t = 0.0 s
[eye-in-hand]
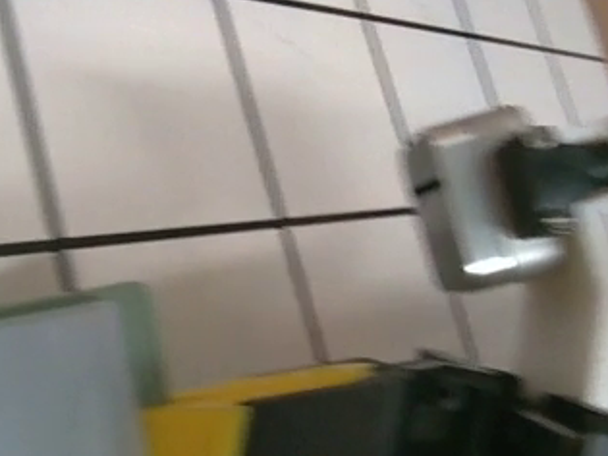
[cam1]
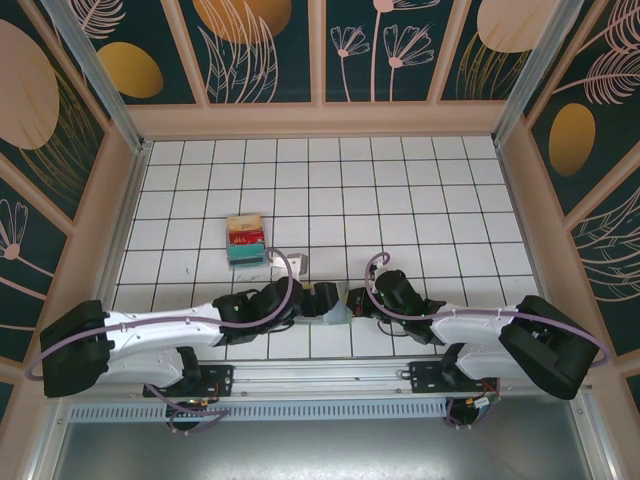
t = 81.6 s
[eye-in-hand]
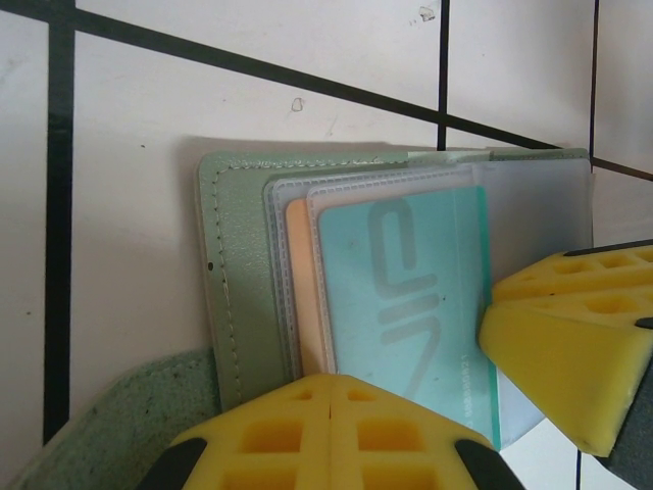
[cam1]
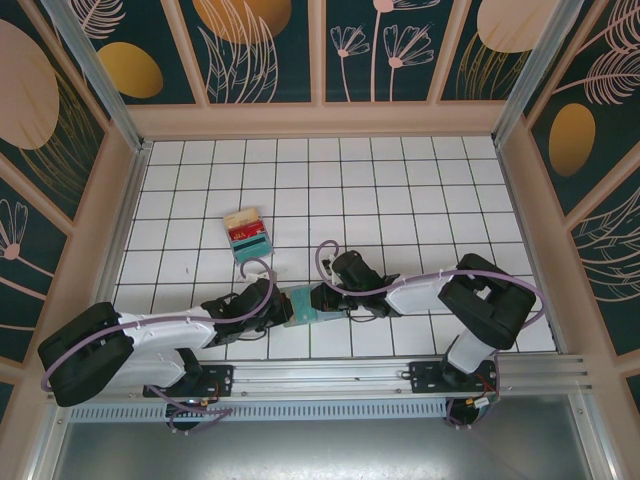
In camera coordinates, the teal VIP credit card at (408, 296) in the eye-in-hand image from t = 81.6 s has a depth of 0.107 m.
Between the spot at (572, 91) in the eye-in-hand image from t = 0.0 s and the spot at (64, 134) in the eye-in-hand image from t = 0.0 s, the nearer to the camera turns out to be the spot at (64, 134) in the eye-in-hand image from t = 0.0 s.
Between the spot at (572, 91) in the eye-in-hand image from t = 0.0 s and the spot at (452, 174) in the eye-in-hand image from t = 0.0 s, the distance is 0.393 m.
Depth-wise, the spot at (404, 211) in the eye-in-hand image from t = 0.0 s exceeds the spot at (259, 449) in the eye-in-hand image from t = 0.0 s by 0.190 m.
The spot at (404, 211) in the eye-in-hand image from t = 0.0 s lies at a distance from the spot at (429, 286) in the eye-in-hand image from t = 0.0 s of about 0.036 m.
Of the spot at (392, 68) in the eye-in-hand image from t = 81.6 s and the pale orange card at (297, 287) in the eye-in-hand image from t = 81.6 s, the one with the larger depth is the spot at (392, 68) in the eye-in-hand image from t = 81.6 s.
